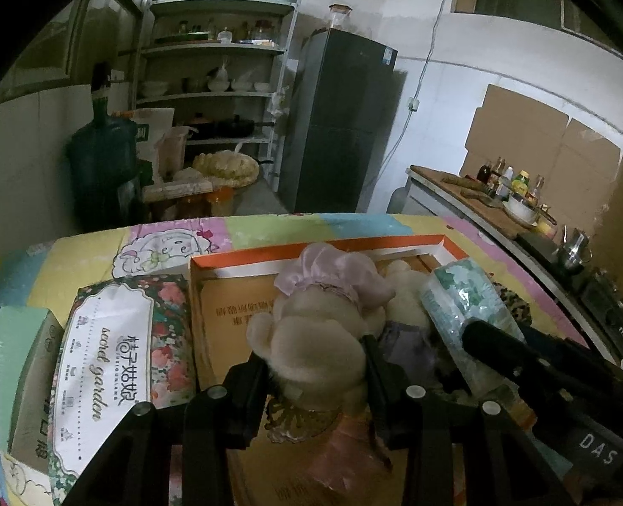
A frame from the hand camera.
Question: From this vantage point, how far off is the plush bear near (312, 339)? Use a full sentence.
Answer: The distance from the camera to the plush bear near (312, 339) comes out to 9.3 centimeters.

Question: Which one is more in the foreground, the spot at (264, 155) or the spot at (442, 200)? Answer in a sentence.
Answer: Between the spot at (264, 155) and the spot at (442, 200), the one closer to the camera is the spot at (442, 200).

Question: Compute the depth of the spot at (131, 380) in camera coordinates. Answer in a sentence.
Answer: In camera coordinates, the spot at (131, 380) has a depth of 8.1 centimeters.

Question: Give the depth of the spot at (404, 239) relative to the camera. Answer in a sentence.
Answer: The z-distance from the camera to the spot at (404, 239) is 28.3 centimeters.

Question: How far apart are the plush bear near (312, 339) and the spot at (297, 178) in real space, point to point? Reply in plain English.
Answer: Straight-line distance, the plush bear near (312, 339) to the spot at (297, 178): 187.0 centimeters.

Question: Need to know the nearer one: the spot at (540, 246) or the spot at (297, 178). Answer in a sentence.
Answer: Out of the spot at (540, 246) and the spot at (297, 178), closest to the camera is the spot at (540, 246).

